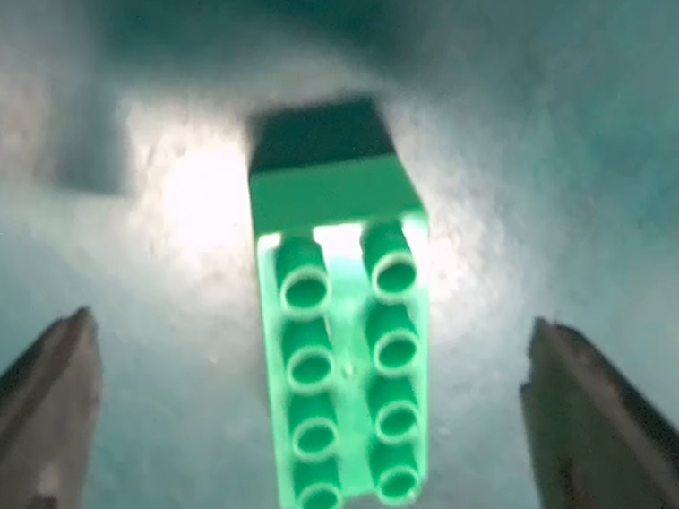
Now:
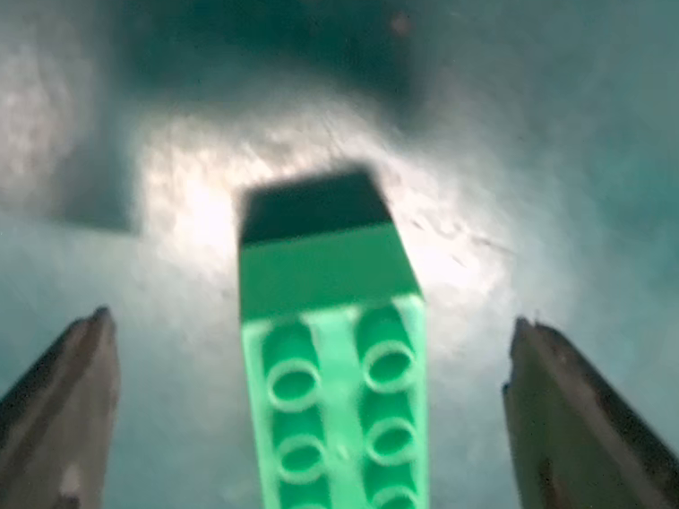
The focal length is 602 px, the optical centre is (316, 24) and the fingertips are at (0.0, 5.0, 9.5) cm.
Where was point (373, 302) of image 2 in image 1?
[380, 217]
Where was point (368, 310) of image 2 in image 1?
[375, 225]
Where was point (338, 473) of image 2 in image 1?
[343, 390]
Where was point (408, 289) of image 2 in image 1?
[413, 207]
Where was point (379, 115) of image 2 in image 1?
[383, 49]
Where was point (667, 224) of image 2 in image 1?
[652, 164]
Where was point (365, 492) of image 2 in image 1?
[369, 409]
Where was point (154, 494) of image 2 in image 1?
[159, 429]
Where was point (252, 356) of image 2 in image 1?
[265, 267]
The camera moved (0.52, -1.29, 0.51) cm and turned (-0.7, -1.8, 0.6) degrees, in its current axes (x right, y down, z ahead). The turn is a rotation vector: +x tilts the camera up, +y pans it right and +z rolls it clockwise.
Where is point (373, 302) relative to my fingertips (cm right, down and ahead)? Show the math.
Match in image 1: (380, 217)
Lens distortion: small
Corrected for the turn = (380, 217) rotated by (0.7, 1.8, -0.6) degrees = (401, 209)
Parallax in y = 209 - 302 = -93 px
Pixels from centre = 209 - 24 = 185 px
Depth = (focal length * move down - pixels from centre * move ahead) / parallax = (602 * (-1.29) - 185 * 0.51) / (-93) = (-776.58 - 94.35) / (-93) = -870.93 / (-93) = 9.4 cm
Right of the camera ~ 0.9 cm
Down from the camera ~ 4.1 cm
Offset = (right, down, depth) - fingertips = (0.9, 4.1, 9.4) - (0.0, 5.0, 9.5) = (0.9, -0.9, -0.1) cm
Between the fingers? yes
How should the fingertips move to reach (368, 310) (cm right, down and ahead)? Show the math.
Match in image 1: (375, 225)
Lens distortion: small
Corrected for the turn = (375, 225) rotated by (0.7, 1.8, -0.6) degrees = (396, 217)
Parallax in y = 217 - 310 = -93 px
Pixels from centre = 217 - 24 = 193 px
Depth = (focal length * move down - pixels from centre * move ahead) / parallax = (602 * (-1.29) - 193 * 0.51) / (-93) = (-776.58 - 98.43) / (-93) = -875.01 / (-93) = 9.4 cm
Right of the camera ~ 0.8 cm
Down from the camera ~ 4.2 cm
Offset = (right, down, depth) - fingertips = (0.8, 4.2, 9.4) - (0.0, 5.0, 9.5) = (0.8, -0.8, -0.1) cm
Between the fingers? yes
